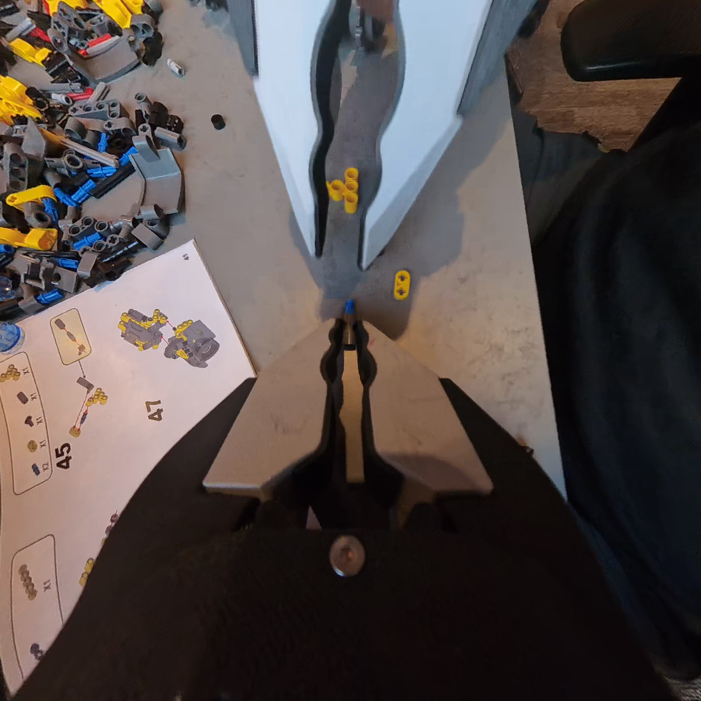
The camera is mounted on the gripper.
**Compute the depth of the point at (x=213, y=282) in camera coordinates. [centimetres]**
roughly 16.2 centimetres

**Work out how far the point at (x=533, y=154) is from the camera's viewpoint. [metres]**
roughly 0.269 metres

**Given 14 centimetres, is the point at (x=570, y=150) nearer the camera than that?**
no

